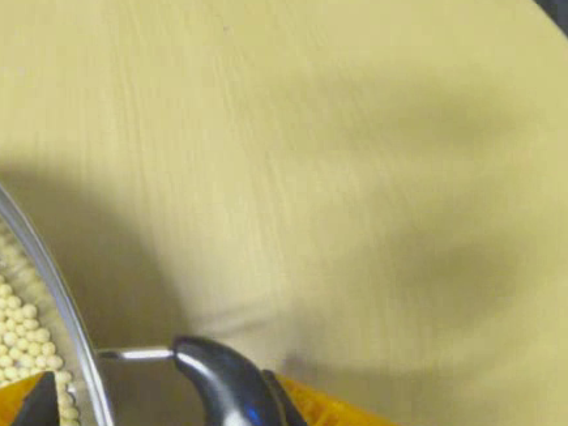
In this image, the depth of pixel (413, 391) is roughly 16.2 cm.
The camera sees pixel (63, 114) at a depth of 20.7 cm.
In camera coordinates, pixel (186, 9) has a depth of 24.3 cm.
Pixel (26, 25) sits deeper in the scene than pixel (410, 320), by 6.2 cm.
Given pixel (162, 326) and pixel (389, 16), the farther one from the lens is pixel (389, 16).
